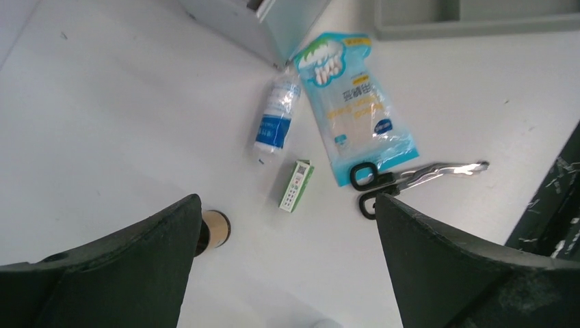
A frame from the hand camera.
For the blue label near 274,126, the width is 3 cm.
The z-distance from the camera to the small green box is 32 cm.
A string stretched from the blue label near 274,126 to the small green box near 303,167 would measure 6 cm.
